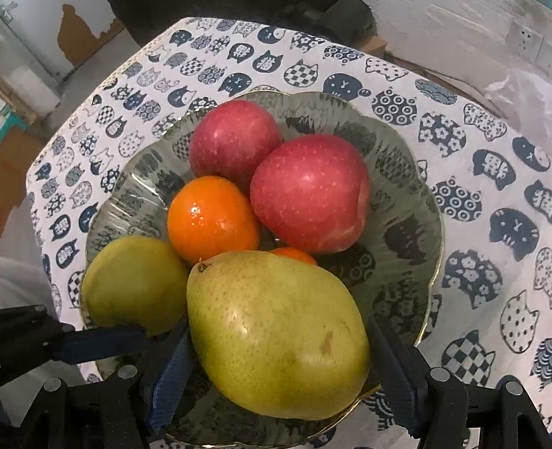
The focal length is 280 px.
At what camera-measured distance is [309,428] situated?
96 millimetres

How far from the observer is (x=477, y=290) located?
0.133 metres

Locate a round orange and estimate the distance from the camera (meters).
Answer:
[212,217], 0.157 meters

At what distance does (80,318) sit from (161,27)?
69.7cm

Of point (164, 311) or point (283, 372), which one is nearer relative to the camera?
point (283, 372)

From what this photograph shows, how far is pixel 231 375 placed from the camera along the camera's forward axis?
82 millimetres

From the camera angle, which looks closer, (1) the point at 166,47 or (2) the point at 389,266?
(2) the point at 389,266

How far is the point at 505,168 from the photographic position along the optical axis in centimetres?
16.1

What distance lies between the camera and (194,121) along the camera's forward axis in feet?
0.752

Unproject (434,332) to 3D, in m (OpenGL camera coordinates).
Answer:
(0.092, -0.061, -0.133)

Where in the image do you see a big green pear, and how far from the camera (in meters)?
(276, 338), 0.080 meters

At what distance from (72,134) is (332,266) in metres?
0.432

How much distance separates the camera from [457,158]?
0.598 feet

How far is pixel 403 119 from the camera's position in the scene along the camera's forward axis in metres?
0.207

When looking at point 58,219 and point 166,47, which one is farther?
point 166,47

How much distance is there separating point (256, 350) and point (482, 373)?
14.2 centimetres

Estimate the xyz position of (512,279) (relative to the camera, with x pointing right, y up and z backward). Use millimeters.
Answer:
(149, -31, -127)

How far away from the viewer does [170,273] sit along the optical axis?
0.539 feet

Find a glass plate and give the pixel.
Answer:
[404, 242]

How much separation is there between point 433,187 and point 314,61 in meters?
0.177
